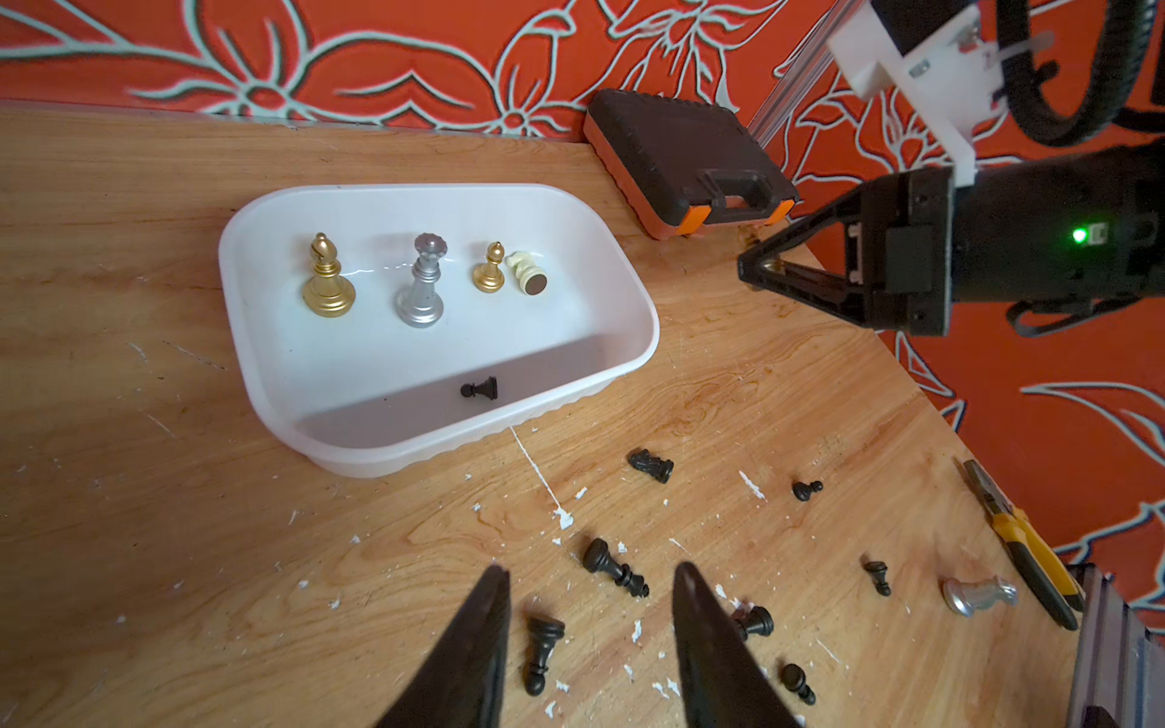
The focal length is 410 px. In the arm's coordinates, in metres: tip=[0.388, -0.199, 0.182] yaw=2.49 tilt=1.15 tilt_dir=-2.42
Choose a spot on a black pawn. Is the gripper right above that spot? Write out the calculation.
Black pawn: at (480, 390)
Where the gripper would land: (468, 635)
Error right in the picture ≈ -0.017 m, after correcting for the viewing angle (in raw pixels, the point is right of the landing spot)
Error up in the picture ≈ 0.131 m
Picture right, in the arm's axes = (cos(yaw), sin(yaw)) = (cos(2.49), sin(2.49)) = (-0.795, 0.606)
Picture up, in the arm's axes = (-sin(yaw), cos(yaw)) = (-0.606, -0.795)
Move = error right * picture right + error up * picture up = -0.017 * (-0.795, 0.606) + 0.131 * (-0.606, -0.795) = (-0.066, -0.114) m
Target = tip + move = (0.388, -0.199) + (-0.066, -0.114) = (0.322, -0.313) m
Length of the move = sqrt((-0.066)^2 + (-0.114)^2) = 0.132 m
Lined up (within 0.02 m)? 0.132 >= 0.02, so no
